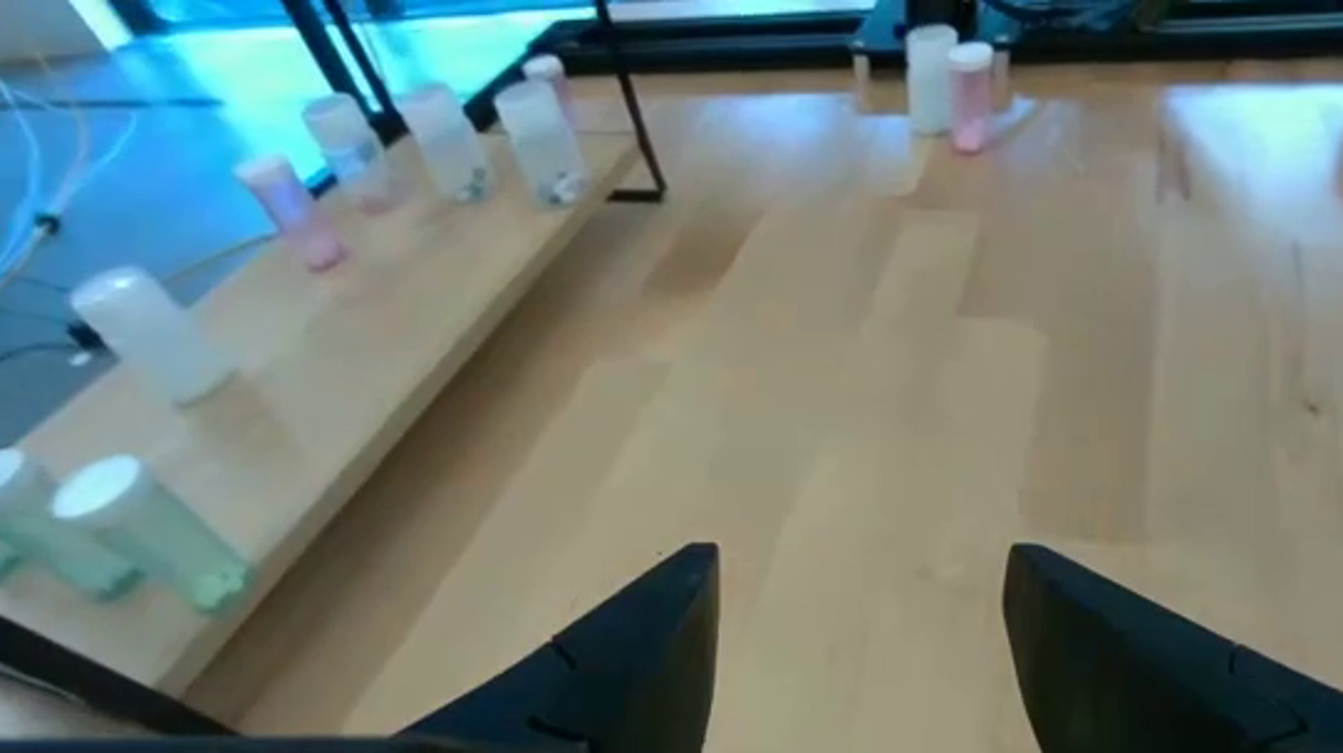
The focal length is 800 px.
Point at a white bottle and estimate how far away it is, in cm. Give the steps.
Position in the image: (122, 300)
Endpoints: (123, 363), (179, 307)
Span in pixels = sqrt((179 - 123)**2 + (363 - 307)**2) = 79 px
Real span ~ 3.7 cm
Depth = focal length * real span / span in pixels = 800 * 3.7 / 79 = 37.5 cm
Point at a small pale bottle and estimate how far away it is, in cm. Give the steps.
Position in the image: (117, 504)
Endpoints: (136, 563), (178, 498)
Span in pixels = sqrt((178 - 136)**2 + (563 - 498)**2) = 77 px
Real span ~ 2.6 cm
Depth = focal length * real span / span in pixels = 800 * 2.6 / 77 = 27.0 cm
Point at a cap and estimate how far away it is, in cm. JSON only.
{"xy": [338, 122], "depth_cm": 46.4}
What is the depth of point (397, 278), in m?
0.444
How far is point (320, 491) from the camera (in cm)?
33.4
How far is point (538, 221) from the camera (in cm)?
46.0
